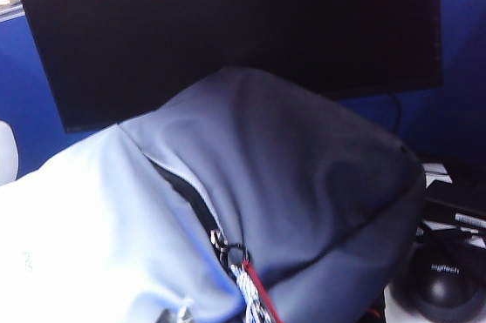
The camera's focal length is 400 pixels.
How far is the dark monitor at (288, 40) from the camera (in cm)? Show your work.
Real span ~ 62.6 cm
Edges: (36, 40), (440, 40)
Span in the image = 440 - 36 = 404 px
Distance from the camera = focal length * real span / span in the image = 400 * 62.6 / 404 = 62.0 cm
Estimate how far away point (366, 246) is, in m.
0.31
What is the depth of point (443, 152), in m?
0.68
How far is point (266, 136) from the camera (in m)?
0.38
